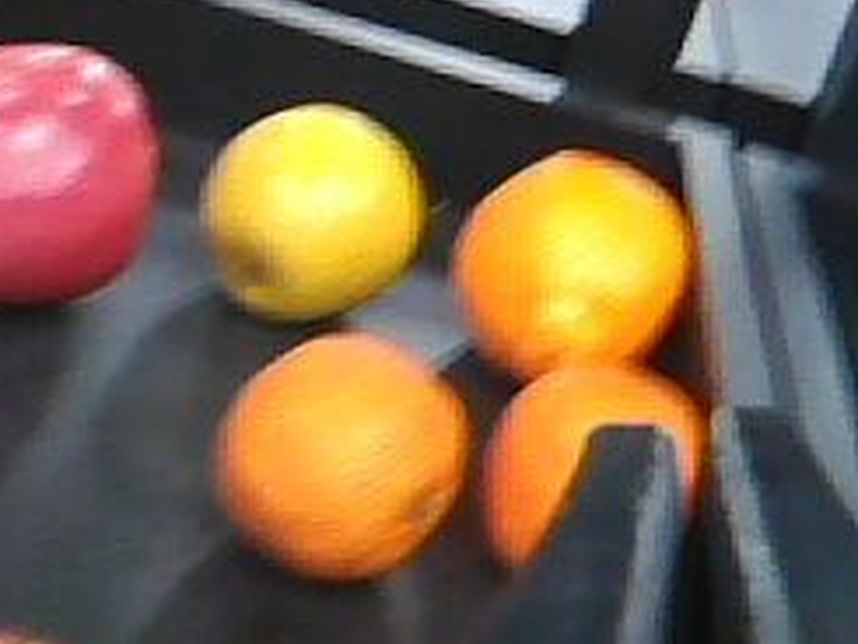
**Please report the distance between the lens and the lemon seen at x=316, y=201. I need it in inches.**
26.2 in.

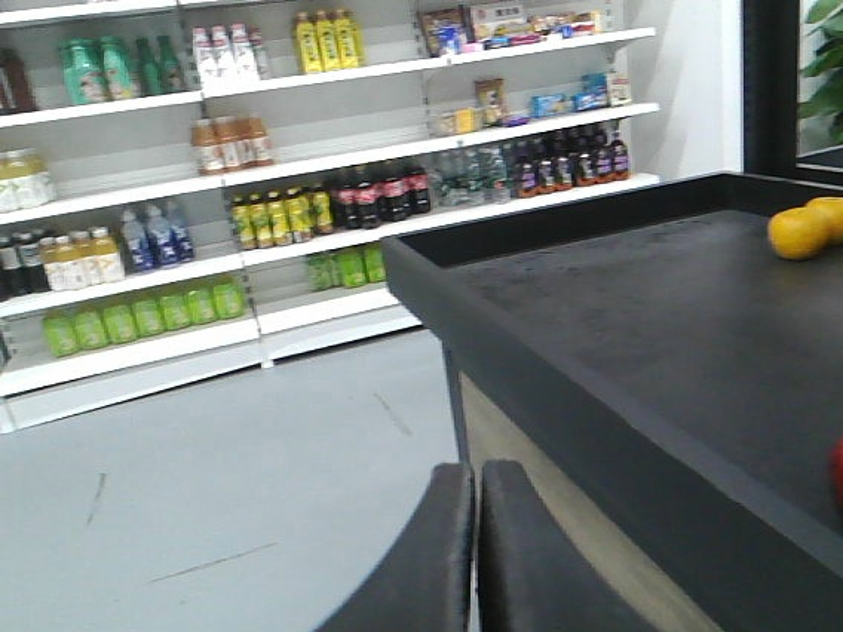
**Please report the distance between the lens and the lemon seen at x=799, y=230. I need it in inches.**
43.4 in.

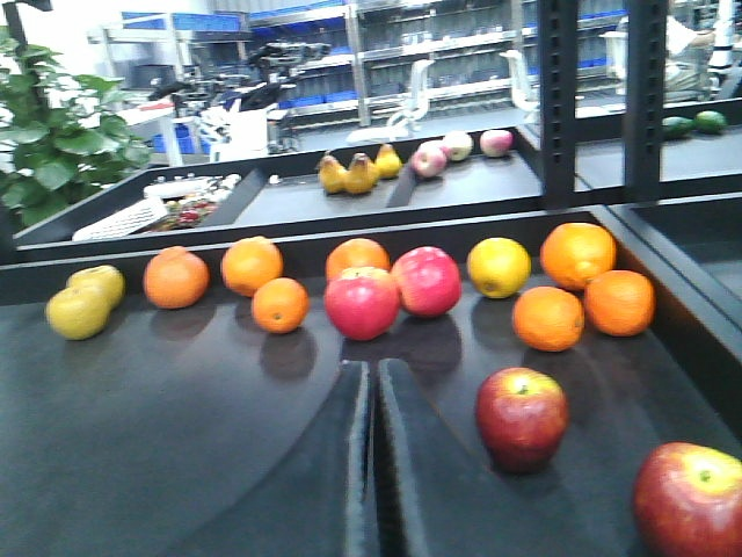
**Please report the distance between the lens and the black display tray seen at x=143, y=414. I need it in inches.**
25.8 in.

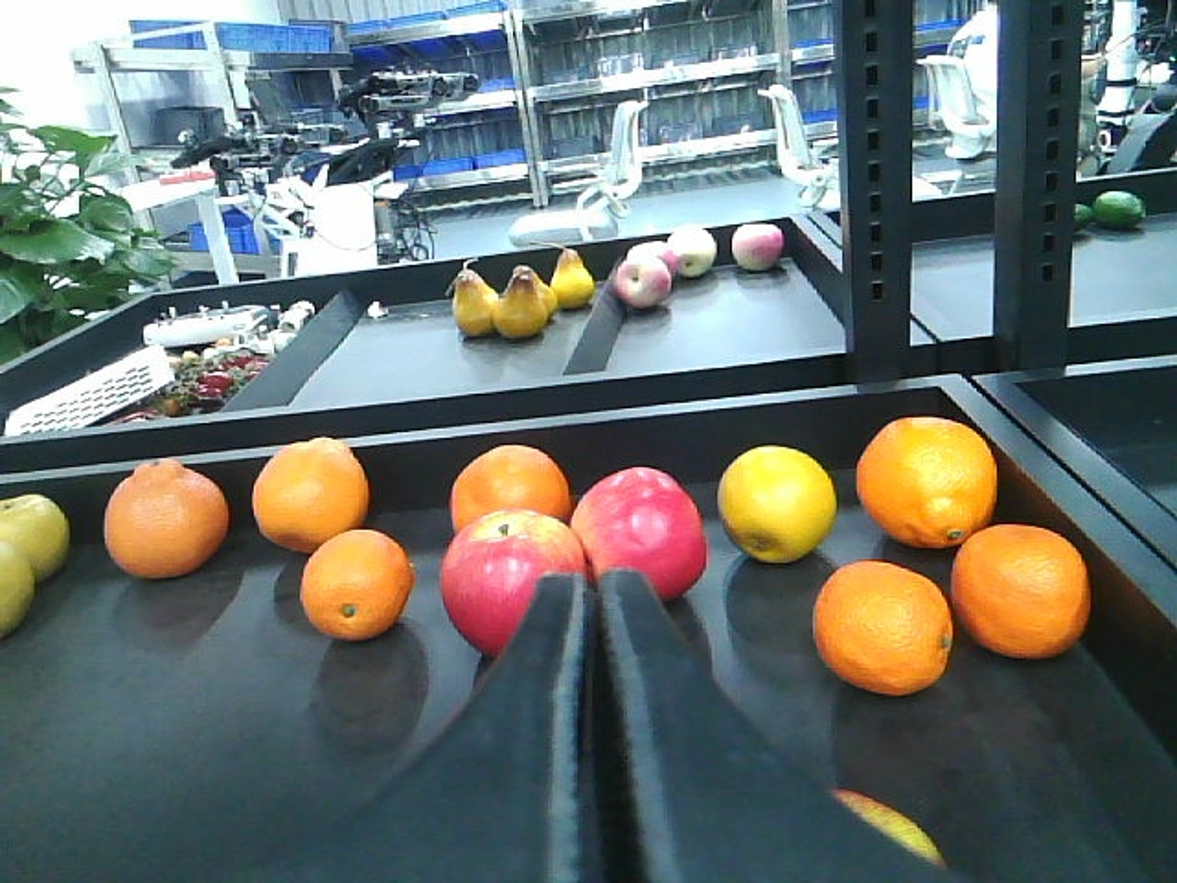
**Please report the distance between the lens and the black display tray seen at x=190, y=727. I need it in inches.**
23.1 in.

